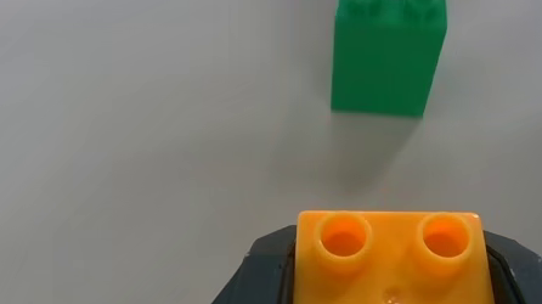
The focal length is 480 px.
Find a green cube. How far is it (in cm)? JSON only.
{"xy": [391, 15], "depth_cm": 13.1}
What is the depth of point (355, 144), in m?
0.15
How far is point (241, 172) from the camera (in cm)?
14.6
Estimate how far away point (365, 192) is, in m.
0.14
